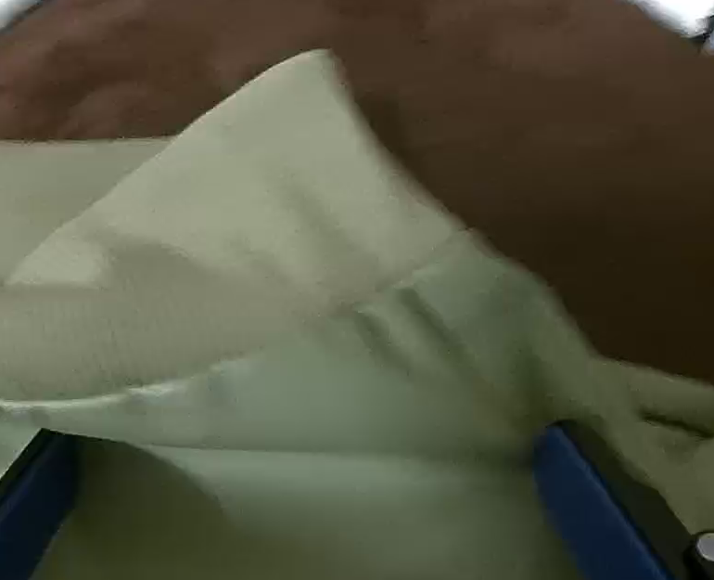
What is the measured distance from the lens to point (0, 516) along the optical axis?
0.244 feet

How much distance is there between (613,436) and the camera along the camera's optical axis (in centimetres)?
11.0

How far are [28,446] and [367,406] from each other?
0.221ft

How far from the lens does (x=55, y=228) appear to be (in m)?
0.129

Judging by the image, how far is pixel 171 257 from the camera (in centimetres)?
11.9

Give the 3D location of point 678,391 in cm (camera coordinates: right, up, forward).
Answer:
(7.7, -2.4, 11.9)

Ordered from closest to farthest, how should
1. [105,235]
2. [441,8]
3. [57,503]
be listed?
[57,503] < [105,235] < [441,8]

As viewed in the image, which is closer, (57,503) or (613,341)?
(57,503)

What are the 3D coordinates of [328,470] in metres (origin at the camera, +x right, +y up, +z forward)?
(-0.005, -0.036, 0.109)

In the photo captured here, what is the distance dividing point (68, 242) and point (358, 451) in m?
0.081

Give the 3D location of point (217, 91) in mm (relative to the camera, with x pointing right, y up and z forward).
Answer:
(-43, 62, 166)

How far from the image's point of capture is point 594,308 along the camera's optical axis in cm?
13.7

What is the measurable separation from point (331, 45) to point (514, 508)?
14.8cm

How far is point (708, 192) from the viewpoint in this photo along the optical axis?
0.154m

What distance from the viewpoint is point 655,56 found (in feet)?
0.599

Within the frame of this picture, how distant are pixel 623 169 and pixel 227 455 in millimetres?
136

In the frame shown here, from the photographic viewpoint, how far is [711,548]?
0.223ft

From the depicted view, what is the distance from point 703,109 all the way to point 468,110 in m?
0.093

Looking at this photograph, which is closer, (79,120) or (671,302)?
(671,302)

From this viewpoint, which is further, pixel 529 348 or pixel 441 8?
pixel 441 8

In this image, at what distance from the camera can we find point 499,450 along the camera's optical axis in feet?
0.367

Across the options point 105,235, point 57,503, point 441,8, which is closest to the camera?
point 57,503
